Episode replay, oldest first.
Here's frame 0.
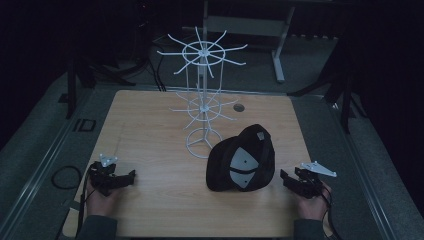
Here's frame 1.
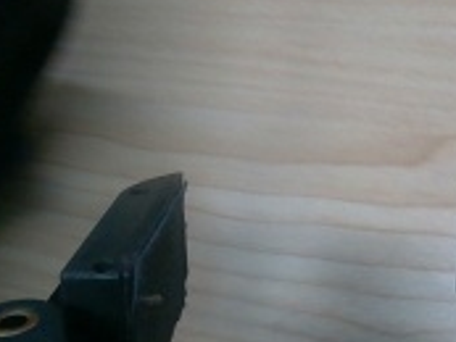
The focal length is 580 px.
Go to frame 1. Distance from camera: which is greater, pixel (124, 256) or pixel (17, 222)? pixel (17, 222)
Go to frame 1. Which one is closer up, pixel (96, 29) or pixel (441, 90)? pixel (441, 90)
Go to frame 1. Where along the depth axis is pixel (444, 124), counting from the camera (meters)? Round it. 0.18 m
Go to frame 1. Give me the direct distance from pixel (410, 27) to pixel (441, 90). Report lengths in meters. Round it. 0.03 m
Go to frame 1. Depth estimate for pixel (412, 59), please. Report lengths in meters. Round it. 0.20 m
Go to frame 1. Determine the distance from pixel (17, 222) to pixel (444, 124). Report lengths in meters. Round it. 0.14 m
